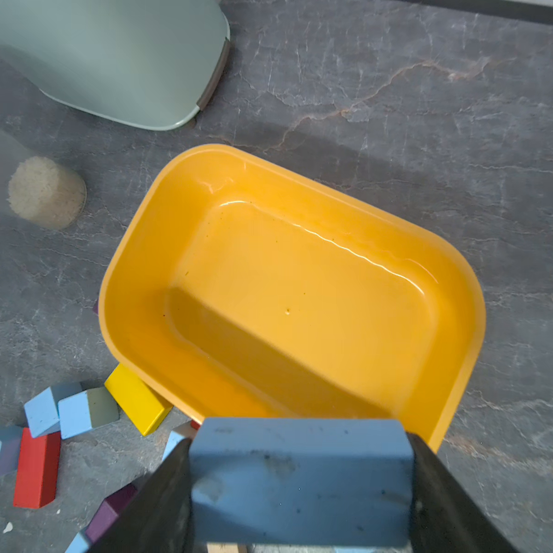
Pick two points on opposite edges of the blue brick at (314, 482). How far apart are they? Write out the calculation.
Real size ~ 5.7 cm
Edges: (193, 481), (411, 484)
Apparent size = sqrt((411 - 193)**2 + (484 - 481)**2) = 218 px
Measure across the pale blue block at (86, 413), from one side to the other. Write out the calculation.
Real size ~ 3.0 cm
Edges: (79, 393), (92, 429)
Apparent size = sqrt((92 - 79)**2 + (429 - 393)**2) = 38 px
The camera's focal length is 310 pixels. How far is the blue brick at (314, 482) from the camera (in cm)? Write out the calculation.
Depth = focal length * real size / apparent size = 310 * 5.7 / 218 = 8.1 cm
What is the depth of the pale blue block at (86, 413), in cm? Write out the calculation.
Depth = focal length * real size / apparent size = 310 * 3.0 / 38 = 24.5 cm
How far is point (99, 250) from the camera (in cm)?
31.7
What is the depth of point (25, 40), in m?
0.237
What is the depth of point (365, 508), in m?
0.080
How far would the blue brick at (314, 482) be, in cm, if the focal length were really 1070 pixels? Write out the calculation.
Depth = focal length * real size / apparent size = 1070 * 5.7 / 218 = 28.0 cm
